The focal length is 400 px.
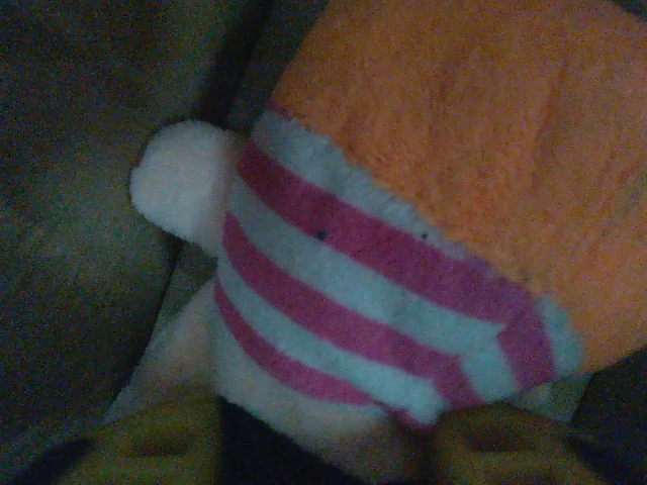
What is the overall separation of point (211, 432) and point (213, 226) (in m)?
0.037

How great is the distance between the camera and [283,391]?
0.064 metres

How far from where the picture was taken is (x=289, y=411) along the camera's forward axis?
0.064 m

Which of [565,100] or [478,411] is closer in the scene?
[565,100]

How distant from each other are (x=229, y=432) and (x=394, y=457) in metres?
0.028

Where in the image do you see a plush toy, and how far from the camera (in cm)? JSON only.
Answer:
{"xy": [404, 232], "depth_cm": 5.3}

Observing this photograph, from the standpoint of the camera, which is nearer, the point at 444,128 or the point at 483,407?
the point at 444,128

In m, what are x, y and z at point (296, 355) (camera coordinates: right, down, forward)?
(-0.004, 0.017, 0.062)

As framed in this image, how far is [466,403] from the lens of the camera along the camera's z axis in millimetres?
66

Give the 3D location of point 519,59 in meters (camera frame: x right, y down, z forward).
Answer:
(0.024, -0.023, 0.048)

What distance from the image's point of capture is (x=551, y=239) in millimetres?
50

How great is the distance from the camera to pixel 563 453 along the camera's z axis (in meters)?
0.061

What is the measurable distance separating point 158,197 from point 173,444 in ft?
0.146

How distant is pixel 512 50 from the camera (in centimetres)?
4.8

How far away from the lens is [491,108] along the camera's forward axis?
0.158 feet

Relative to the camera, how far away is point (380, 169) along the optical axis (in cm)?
5.2
